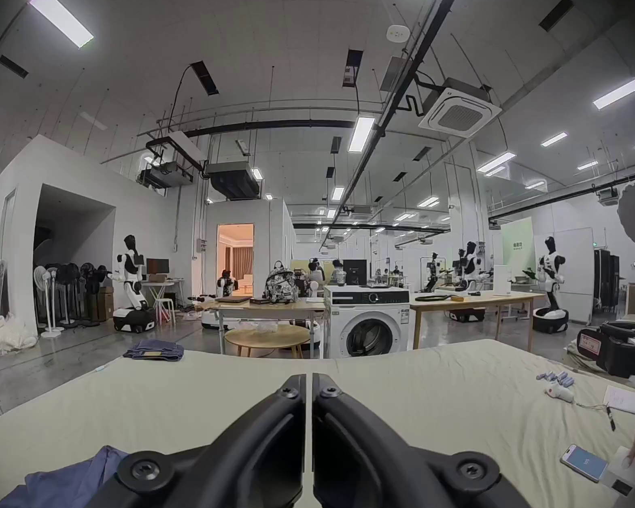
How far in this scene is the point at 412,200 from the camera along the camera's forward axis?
8739 millimetres

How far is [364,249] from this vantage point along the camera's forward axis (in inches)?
334.77

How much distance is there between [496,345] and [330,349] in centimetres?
109.2

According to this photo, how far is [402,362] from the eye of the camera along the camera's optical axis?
0.931 m

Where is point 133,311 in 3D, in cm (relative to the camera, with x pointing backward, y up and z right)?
(-269.6, -82.8, -280.5)

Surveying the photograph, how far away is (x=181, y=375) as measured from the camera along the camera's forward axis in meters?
0.696

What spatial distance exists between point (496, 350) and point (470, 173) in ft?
23.872

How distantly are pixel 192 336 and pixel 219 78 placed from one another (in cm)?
543.2

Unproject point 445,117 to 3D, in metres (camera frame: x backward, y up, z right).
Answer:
(-2.830, 2.117, 1.973)

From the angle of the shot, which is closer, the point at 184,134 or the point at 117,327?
the point at 117,327

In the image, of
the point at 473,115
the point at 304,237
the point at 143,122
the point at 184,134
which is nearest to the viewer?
the point at 473,115

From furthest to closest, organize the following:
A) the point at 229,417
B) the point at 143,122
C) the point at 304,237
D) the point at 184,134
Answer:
the point at 304,237 > the point at 143,122 > the point at 184,134 > the point at 229,417

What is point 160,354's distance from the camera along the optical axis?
31.24 inches

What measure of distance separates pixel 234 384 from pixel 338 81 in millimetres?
5904

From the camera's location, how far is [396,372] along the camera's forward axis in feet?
2.724

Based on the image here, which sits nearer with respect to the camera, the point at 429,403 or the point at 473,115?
the point at 429,403

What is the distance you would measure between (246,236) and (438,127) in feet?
18.357

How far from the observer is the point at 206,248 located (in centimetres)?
635.2

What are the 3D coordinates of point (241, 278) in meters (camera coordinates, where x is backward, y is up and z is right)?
(-6.542, -0.700, -2.234)

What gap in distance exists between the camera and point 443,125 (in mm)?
3030

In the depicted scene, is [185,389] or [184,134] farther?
[184,134]

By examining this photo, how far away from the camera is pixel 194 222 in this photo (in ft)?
18.769

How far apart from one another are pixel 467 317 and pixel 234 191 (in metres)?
6.279
